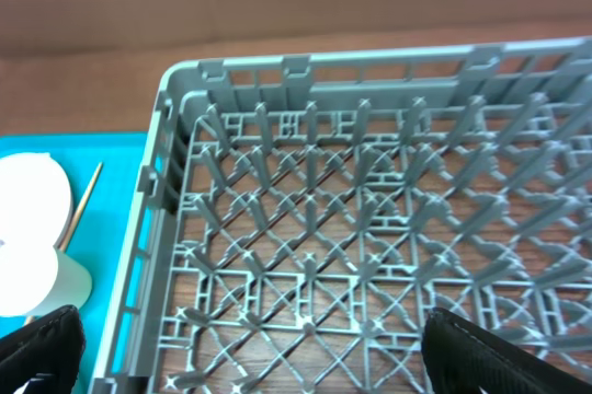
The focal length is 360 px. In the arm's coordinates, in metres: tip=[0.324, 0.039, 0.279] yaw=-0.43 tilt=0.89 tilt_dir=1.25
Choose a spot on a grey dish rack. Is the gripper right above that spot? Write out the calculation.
Grey dish rack: at (372, 182)
Spot straight below the gripper: (290, 356)
Error right in the image ≈ 0.099 m
Error up in the image ≈ 0.180 m
Image right, in the arm's axes = (cos(yaw), sin(yaw)) = (cos(-0.43), sin(-0.43)) = (0.909, -0.417)
Image up, in the arm's axes = (-sin(yaw), cos(yaw)) = (0.417, 0.909)
Move = error right · image right + error up · image up = 0.099 · (0.909, -0.417) + 0.180 · (0.417, 0.909) = (0.165, 0.122) m
Goal = tip + move = (0.324, 0.039) + (0.165, 0.122) = (0.489, 0.161) m
Distance to move = √(0.165² + 0.122²) = 0.205 m
Lined up (within 0.02 m)? 0.205 ≥ 0.02, so no
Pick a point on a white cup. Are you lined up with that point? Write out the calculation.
White cup: at (36, 280)
Spot straight below the gripper: (290, 356)
Error right in the image ≈ -0.229 m
Error up in the image ≈ 0.060 m
Image right, in the arm's axes = (cos(yaw), sin(yaw)) = (cos(-0.43), sin(-0.43)) = (0.909, -0.417)
Image up, in the arm's axes = (-sin(yaw), cos(yaw)) = (0.417, 0.909)
Move = error right · image right + error up · image up = -0.229 · (0.909, -0.417) + 0.060 · (0.417, 0.909) = (-0.183, 0.150) m
Goal = tip + move = (0.324, 0.039) + (-0.183, 0.150) = (0.141, 0.189) m
Distance to move = √((-0.183)² + 0.150²) = 0.237 m
Lined up (within 0.02 m)? 0.237 ≥ 0.02, so no
